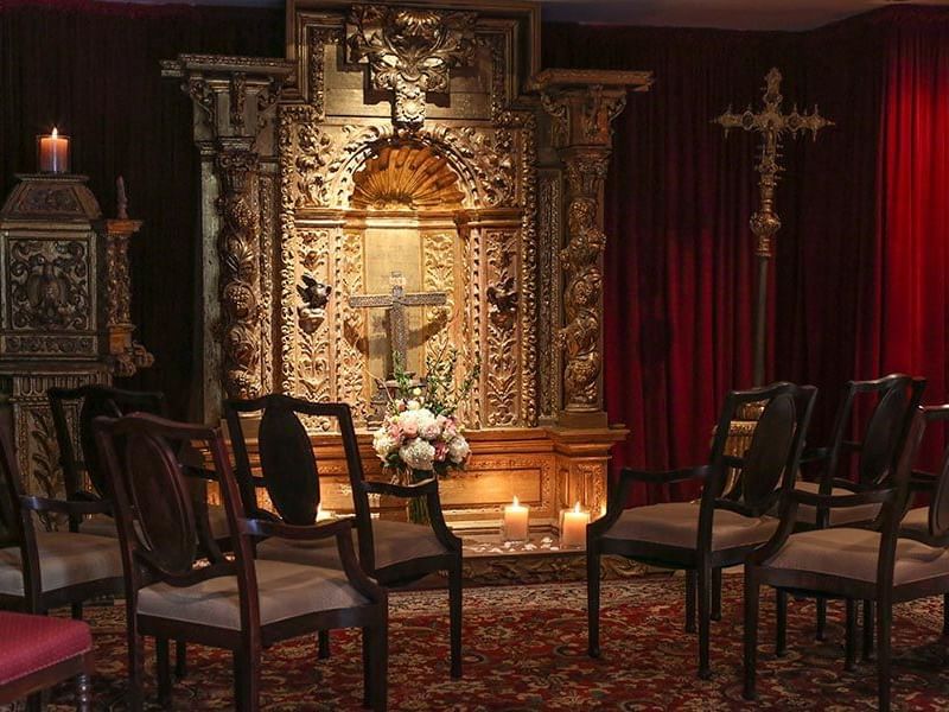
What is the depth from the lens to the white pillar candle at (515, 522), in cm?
620.3
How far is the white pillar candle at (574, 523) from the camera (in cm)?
612.5
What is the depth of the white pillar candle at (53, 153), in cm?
584.0
